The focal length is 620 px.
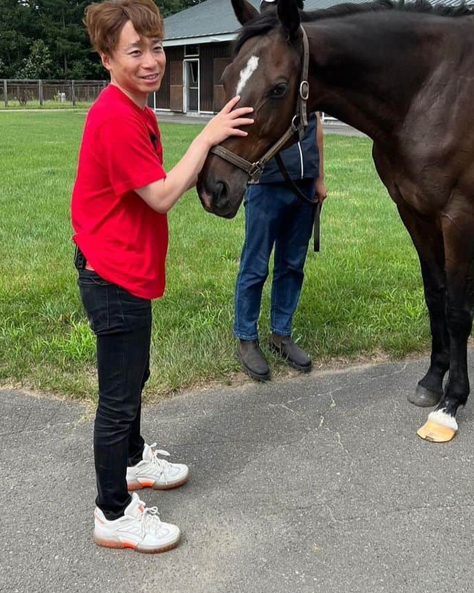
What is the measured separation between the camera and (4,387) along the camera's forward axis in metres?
3.42

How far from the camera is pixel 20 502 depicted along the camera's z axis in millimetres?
2499

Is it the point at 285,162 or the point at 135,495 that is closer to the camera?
the point at 135,495

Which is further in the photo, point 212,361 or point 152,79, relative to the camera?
point 212,361

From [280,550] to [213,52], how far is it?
83.0ft

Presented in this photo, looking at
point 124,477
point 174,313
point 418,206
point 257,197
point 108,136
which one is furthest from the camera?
point 174,313

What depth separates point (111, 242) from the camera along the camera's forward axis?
2.03 metres

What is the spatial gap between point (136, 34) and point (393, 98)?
1.37m

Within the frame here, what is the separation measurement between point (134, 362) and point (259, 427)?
1130 mm

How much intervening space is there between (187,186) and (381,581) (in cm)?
144

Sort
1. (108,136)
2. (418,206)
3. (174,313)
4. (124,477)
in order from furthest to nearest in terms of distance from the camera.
1. (174,313)
2. (418,206)
3. (124,477)
4. (108,136)

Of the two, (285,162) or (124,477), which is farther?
(285,162)

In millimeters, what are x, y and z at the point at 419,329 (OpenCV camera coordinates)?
(1214, 212, 4274)

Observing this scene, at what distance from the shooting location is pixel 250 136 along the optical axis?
2.27 m

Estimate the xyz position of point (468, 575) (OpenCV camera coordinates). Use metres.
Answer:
(0.77, 0.92, 2.23)

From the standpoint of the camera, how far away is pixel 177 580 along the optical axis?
2.16 metres

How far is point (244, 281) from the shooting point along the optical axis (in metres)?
3.65

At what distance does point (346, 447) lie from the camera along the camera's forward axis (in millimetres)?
2961

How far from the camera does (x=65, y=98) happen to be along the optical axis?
126 feet

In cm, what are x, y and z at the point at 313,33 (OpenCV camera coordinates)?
(32, -110, 253)

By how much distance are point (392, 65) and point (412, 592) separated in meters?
2.08

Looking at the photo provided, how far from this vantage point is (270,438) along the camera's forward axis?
3.02 meters

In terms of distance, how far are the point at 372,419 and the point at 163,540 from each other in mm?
1354
